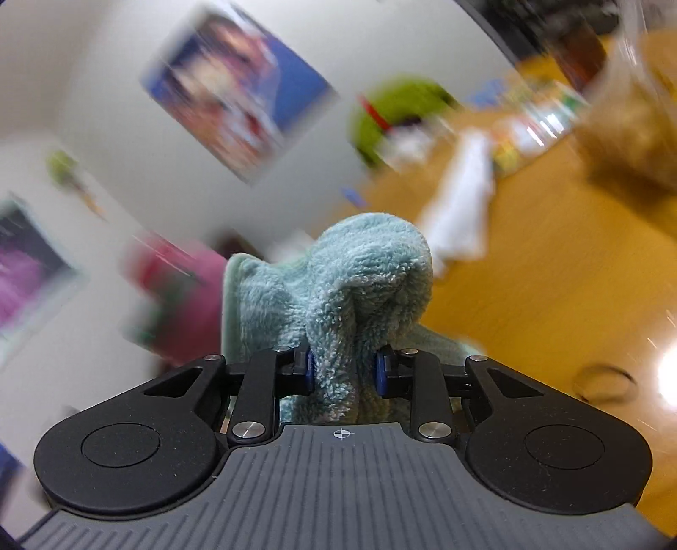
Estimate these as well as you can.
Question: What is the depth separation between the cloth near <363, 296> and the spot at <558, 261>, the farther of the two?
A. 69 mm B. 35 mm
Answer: A. 69 mm

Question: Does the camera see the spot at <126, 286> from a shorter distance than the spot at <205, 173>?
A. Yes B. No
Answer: A. Yes

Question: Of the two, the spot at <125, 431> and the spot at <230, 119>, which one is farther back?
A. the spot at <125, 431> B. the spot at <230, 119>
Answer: B. the spot at <230, 119>

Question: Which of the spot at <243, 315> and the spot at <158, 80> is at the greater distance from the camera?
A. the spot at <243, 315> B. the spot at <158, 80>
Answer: B. the spot at <158, 80>

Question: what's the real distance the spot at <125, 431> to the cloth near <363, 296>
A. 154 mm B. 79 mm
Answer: B. 79 mm

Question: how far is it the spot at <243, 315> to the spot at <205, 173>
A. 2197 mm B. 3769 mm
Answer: A. 2197 mm

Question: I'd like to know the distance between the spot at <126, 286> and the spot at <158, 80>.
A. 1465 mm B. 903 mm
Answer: A. 1465 mm

